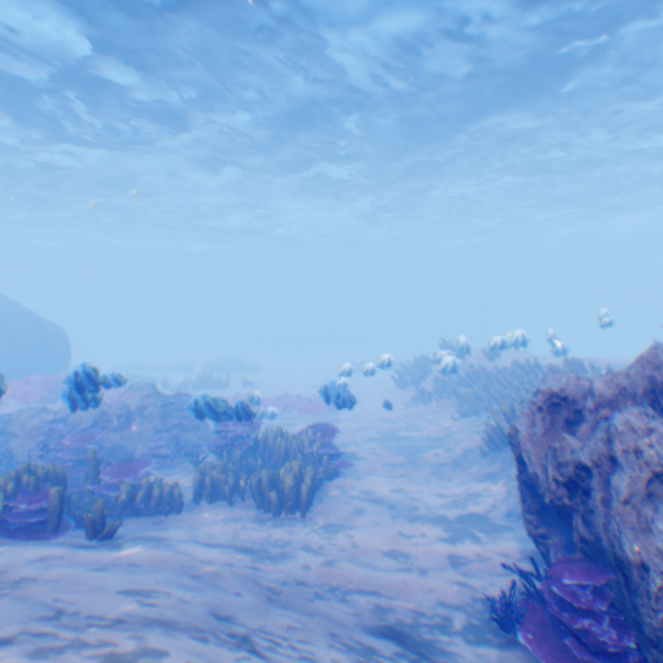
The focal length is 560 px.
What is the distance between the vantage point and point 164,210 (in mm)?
43583

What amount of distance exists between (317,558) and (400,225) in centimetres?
4832

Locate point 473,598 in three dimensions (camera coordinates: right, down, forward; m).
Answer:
(1.66, 3.11, 7.36)

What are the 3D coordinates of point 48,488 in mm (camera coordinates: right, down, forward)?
(-4136, 2218, 8333)

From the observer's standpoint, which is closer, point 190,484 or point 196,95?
point 190,484

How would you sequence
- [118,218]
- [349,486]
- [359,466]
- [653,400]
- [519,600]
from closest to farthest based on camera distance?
[653,400]
[519,600]
[349,486]
[359,466]
[118,218]

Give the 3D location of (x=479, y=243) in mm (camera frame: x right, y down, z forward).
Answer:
(17610, -10969, 68126)

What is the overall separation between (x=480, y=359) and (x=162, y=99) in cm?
1631

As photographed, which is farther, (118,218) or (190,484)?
(118,218)

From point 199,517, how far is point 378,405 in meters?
13.3

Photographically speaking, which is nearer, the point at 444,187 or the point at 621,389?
the point at 621,389

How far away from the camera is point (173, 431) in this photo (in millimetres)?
15162

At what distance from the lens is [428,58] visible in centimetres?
1926

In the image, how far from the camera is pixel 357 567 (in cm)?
812

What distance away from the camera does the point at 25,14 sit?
49.8 feet

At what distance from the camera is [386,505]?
1093cm

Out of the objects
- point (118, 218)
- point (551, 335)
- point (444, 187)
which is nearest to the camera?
point (551, 335)

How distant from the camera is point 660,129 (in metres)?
28.1

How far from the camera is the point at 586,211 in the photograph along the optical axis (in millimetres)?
49685

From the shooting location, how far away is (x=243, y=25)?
16394 mm

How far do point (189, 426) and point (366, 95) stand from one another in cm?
1501

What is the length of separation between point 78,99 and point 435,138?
17.1 meters

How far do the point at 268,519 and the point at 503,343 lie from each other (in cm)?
925
